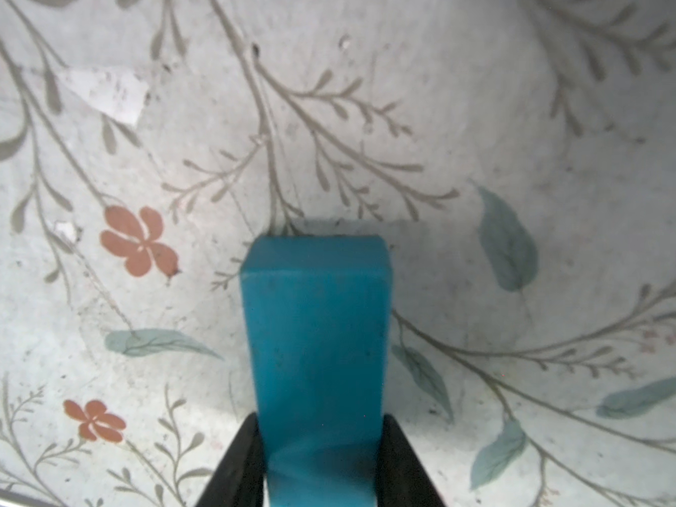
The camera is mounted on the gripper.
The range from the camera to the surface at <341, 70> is 62mm.
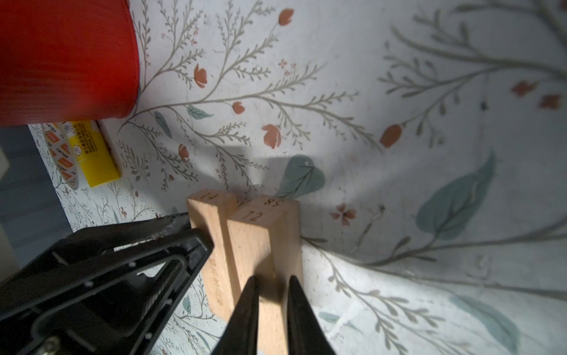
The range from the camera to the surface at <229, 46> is 100mm.
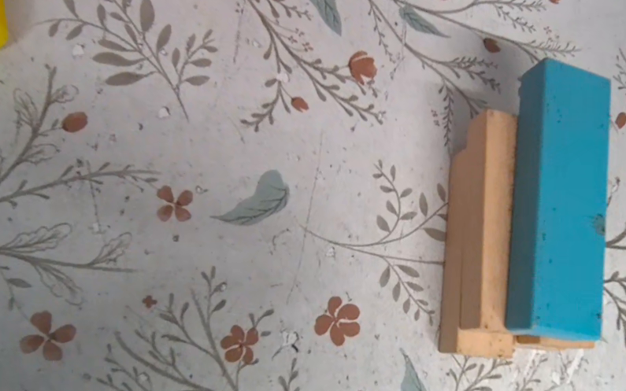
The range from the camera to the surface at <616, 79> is 251mm.
